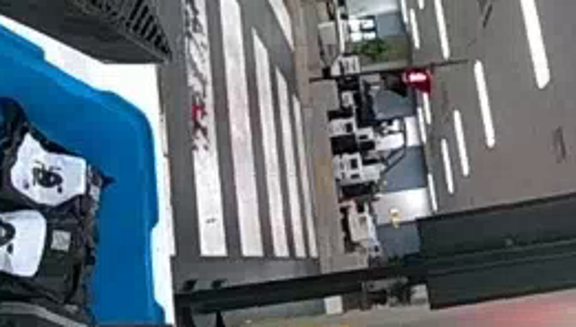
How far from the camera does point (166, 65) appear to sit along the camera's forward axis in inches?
106.41

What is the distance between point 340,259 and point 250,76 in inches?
158.54

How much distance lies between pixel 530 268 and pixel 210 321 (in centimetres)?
171.2

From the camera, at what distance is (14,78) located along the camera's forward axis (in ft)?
1.30

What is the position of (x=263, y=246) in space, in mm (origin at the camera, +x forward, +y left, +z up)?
(4059, 192, -702)

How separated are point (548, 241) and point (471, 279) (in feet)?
0.98

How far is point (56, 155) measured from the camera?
45.2 centimetres

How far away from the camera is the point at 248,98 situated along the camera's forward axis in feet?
14.12

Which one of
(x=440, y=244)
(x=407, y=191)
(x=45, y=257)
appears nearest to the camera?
(x=45, y=257)

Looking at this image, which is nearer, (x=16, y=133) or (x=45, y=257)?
(x=45, y=257)

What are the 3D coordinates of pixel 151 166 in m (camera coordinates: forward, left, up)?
(0.532, 0.143, -0.005)

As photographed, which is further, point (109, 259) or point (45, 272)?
point (109, 259)

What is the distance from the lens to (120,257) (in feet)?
1.64

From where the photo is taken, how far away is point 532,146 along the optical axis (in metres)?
4.83

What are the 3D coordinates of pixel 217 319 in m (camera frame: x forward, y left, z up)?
(2.760, 0.396, -0.894)

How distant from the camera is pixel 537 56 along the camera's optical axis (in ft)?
14.05

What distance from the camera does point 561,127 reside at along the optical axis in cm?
404.2

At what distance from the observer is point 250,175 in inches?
156.85

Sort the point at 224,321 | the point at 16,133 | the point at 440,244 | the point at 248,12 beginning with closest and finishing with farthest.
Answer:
the point at 16,133, the point at 440,244, the point at 224,321, the point at 248,12

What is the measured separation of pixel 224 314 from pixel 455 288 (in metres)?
1.68

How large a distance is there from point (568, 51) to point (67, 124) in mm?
4250

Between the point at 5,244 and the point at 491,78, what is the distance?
6605mm
